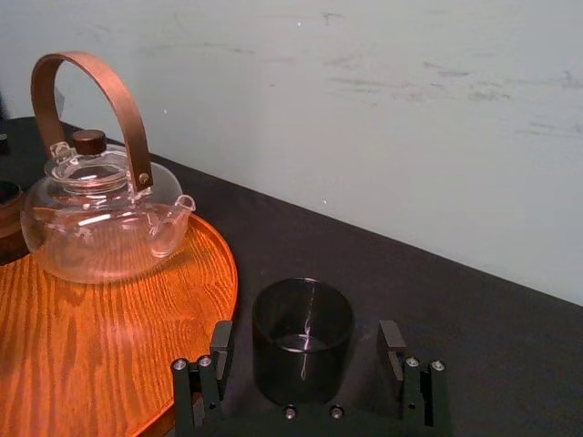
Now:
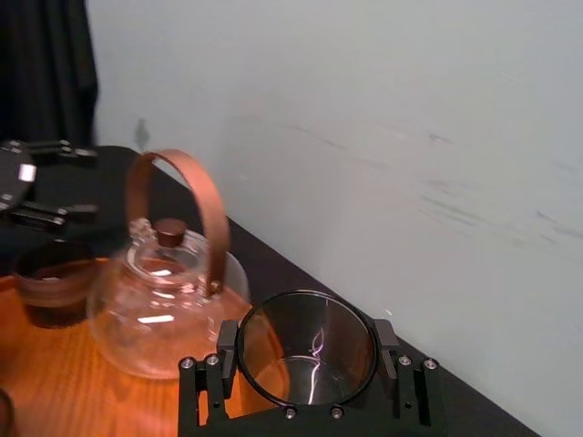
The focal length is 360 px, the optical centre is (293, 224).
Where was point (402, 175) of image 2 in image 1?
[308, 62]
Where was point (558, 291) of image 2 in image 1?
[454, 131]
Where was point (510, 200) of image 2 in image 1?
[401, 58]
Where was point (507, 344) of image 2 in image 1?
[424, 194]
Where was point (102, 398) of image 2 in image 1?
[57, 307]
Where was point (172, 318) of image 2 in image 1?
[108, 216]
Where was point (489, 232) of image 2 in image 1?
[391, 94]
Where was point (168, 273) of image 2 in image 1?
[95, 177]
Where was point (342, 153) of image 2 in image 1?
[251, 57]
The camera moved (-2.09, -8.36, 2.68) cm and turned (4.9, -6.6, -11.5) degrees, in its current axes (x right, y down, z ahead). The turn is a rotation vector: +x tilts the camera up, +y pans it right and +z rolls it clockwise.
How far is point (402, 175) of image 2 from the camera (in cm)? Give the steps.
Match in image 1: (308, 62)
Lens distortion: small
With the camera's turn undone = (308, 62) rotated by (-4.9, 6.6, 11.5) degrees = (377, 105)
Parallax in y = 105 - 175 = -70 px
Pixels from centre = 105 - 224 = -119 px
Depth = (focal length * move down - pixels from centre * move ahead) / parallax = (360 * (-8.36) - (-119) * 2.68) / (-70) = (-3009.6 - (-318.92)) / (-70) = -2690.68 / (-70) = 38.4 cm
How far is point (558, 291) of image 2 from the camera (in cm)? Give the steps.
Match in image 1: (454, 131)
Lens distortion: small
With the camera's turn undone = (454, 131) rotated by (-4.9, 6.6, 11.5) degrees = (517, 198)
Parallax in y = 198 - 291 = -93 px
Pixels from centre = 198 - 224 = -26 px
Depth = (focal length * move down - pixels from centre * move ahead) / parallax = (360 * (-8.36) - (-26) * 2.68) / (-93) = (-3009.6 - (-69.68)) / (-93) = -2939.92 / (-93) = 31.6 cm
